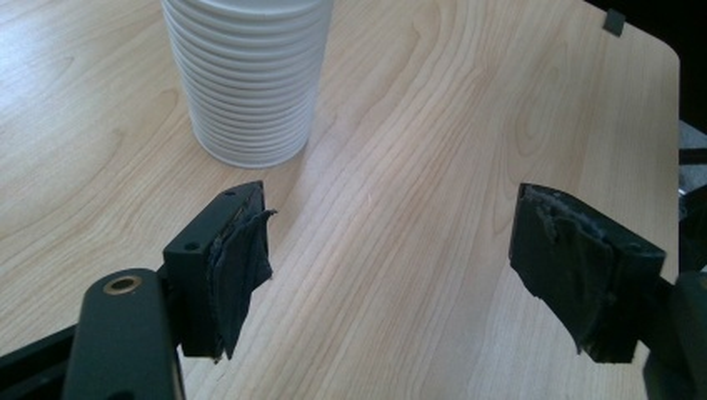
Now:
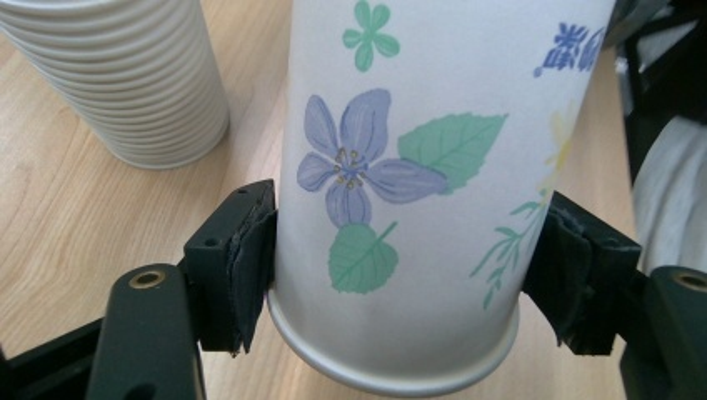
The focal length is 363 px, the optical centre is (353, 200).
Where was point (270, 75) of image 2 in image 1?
[354, 108]
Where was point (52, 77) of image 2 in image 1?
[186, 64]
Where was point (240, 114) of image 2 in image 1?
[319, 136]
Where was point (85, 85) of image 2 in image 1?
[212, 77]
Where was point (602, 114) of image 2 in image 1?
[660, 226]
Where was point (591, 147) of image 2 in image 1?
hidden
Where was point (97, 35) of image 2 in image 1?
[244, 40]
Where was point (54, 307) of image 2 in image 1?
[108, 266]
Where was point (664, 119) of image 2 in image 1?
out of view
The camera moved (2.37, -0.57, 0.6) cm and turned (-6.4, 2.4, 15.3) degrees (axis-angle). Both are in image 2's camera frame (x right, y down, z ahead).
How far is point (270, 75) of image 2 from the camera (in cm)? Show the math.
In image 1: (354, 108)
Lens distortion: small
With the camera's turn undone = (354, 108) rotated by (6.4, -2.4, -15.3) degrees = (308, 69)
Shift in x = 308 - 270 = 38 px
Pixels from centre = 308 - 353 = -45 px
Depth = (focal length · move right - pixels from centre · move ahead) / shift = (363 · 2.37 - (-45) · 0.6) / 38 = (860.31 - (-27)) / 38 = 887.31 / 38 = 23.4 cm
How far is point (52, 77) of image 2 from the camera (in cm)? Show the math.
In image 1: (186, 64)
Lens distortion: small
With the camera's turn undone = (186, 64) rotated by (6.4, -2.4, -15.3) degrees = (122, 68)
Shift in x = 122 - 52 = 70 px
Pixels from centre = 122 - 353 = -231 px
Depth = (focal length · move right - pixels from centre · move ahead) / shift = (363 · 2.37 - (-231) · 0.6) / 70 = (860.31 - (-138.6)) / 70 = 998.91 / 70 = 14.3 cm
